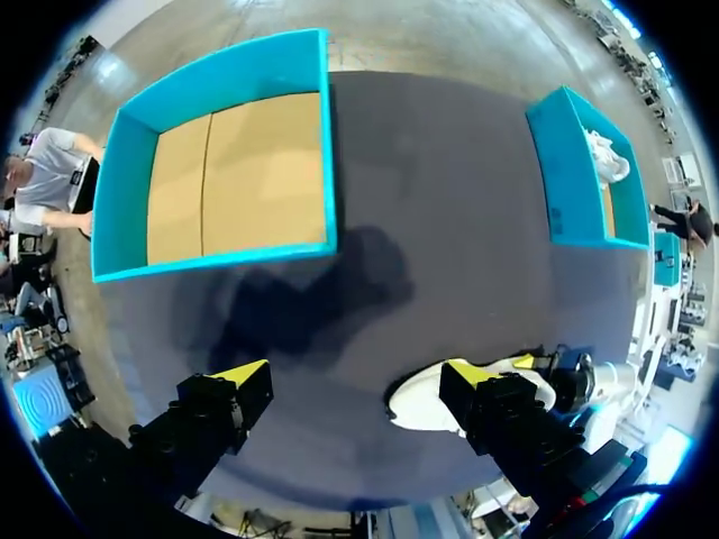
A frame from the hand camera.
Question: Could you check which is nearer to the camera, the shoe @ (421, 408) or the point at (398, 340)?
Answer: shoe @ (421, 408)

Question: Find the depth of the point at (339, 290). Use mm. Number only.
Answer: 336

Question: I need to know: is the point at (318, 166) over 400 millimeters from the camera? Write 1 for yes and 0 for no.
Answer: 0

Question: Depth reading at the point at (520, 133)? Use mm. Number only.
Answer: 331

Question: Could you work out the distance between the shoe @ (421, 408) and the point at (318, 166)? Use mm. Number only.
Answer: 381

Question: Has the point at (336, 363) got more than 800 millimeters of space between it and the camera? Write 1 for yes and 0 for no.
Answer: 0

